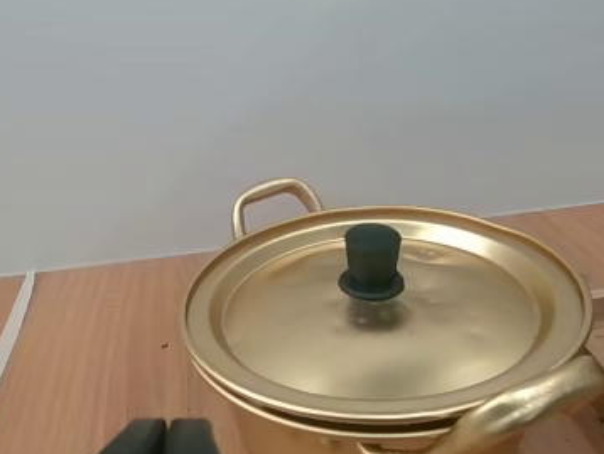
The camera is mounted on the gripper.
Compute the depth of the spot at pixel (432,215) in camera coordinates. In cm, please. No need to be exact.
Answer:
The camera is 35 cm from the spot at pixel (432,215).
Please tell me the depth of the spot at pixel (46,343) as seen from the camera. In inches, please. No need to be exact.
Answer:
It's 16 in away.
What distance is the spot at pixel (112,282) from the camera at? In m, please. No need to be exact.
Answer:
Roughly 0.47 m.
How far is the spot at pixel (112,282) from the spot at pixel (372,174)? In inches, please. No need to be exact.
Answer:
I'd say 8 in.
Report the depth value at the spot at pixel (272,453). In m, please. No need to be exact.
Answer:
Close to 0.26 m.
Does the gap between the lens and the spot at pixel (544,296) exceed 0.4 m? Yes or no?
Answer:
No.
